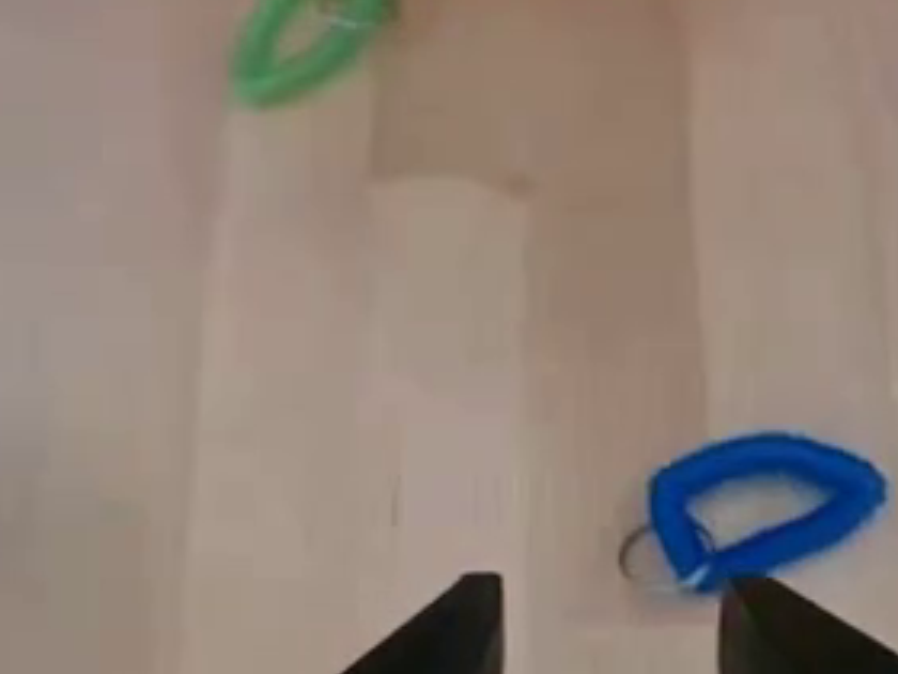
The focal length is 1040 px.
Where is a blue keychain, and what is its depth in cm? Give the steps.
Position in the image: (777, 454)
Opposite edges: (659, 543), (860, 459)
Size in pixels = √((860 − 659)² + (543 − 459)²) = 218 px
Real size ≈ 5.3 cm
Distance = focal length × real size / size in pixels = 1040 × 5.3 / 218 = 25.3 cm
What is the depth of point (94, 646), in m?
0.273
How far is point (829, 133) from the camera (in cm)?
28.9
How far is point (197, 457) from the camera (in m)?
0.285
